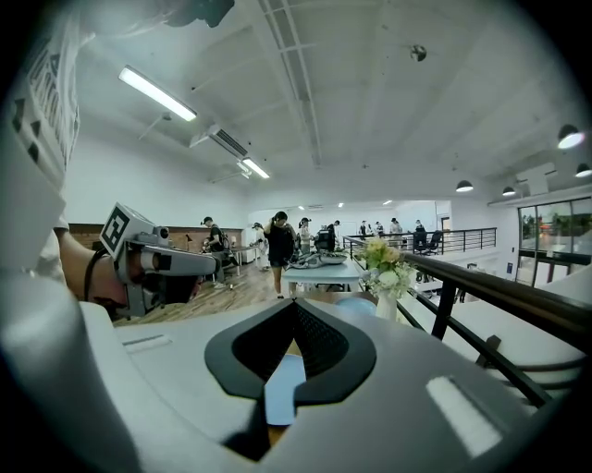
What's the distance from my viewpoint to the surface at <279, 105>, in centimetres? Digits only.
210.8
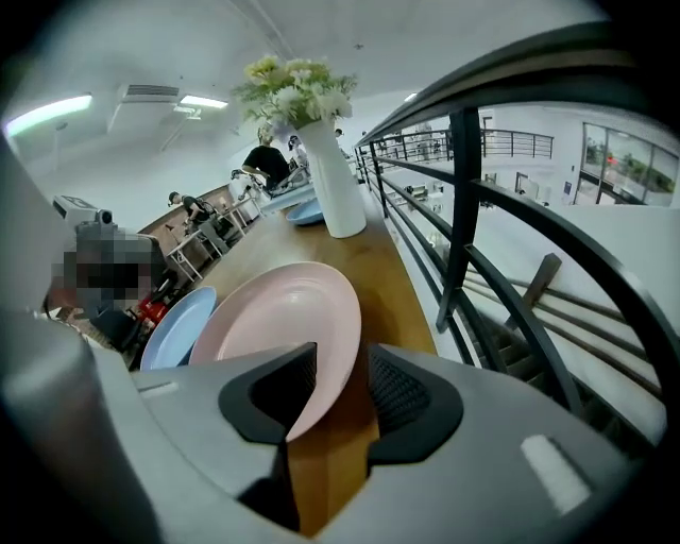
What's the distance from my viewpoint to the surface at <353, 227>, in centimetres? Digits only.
35.5
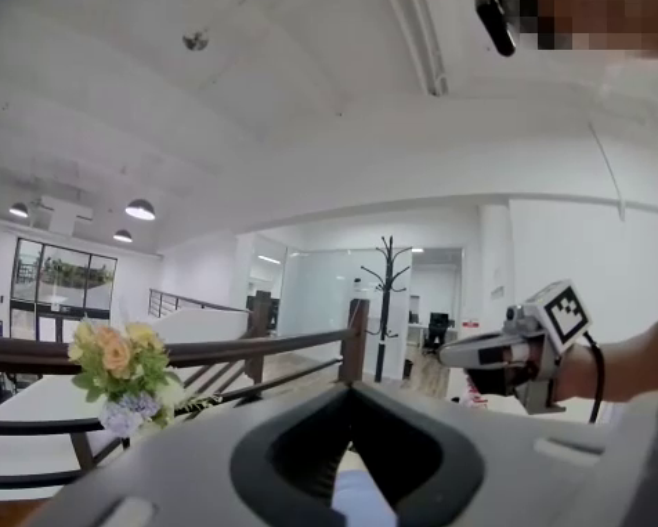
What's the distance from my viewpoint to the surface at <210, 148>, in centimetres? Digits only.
322.6
